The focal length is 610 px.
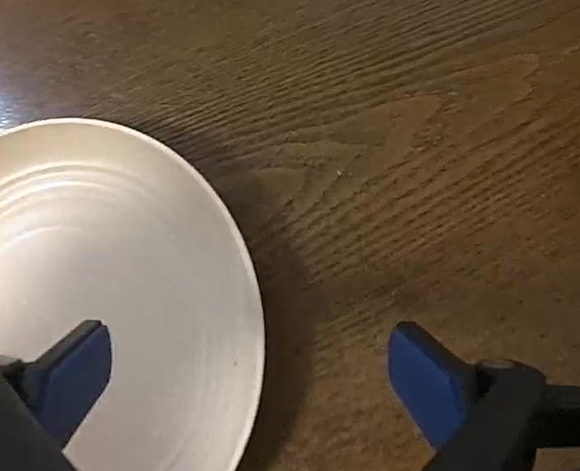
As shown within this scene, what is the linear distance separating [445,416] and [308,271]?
0.14 m

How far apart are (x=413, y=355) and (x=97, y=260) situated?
16.7 cm

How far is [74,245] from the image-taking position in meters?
0.25

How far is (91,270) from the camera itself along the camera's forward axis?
24.7 cm

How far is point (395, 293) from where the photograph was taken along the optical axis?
232 millimetres

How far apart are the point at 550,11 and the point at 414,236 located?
0.13 metres

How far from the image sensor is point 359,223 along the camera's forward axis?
9.57 inches

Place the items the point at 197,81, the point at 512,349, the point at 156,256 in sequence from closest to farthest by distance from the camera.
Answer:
the point at 512,349 → the point at 156,256 → the point at 197,81

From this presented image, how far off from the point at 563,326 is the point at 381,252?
0.256 feet

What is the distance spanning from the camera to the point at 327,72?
0.27 meters

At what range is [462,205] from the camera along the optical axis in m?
0.24

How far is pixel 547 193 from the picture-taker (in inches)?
9.19

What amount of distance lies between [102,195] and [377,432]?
0.485 feet

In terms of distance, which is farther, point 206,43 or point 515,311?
point 206,43

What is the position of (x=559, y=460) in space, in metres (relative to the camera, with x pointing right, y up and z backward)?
(0.092, -0.078, -0.186)

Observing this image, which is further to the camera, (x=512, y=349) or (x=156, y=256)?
(x=156, y=256)

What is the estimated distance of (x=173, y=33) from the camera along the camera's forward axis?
28.7 cm

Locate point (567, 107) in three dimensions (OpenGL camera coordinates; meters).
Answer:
(0.121, 0.054, -0.243)

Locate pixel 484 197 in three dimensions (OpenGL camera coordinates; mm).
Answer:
(78, 14, -238)

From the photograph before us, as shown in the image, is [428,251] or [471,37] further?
[471,37]

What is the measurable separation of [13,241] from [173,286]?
8.2cm

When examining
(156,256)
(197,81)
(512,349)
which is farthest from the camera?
(197,81)

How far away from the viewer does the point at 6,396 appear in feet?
0.26
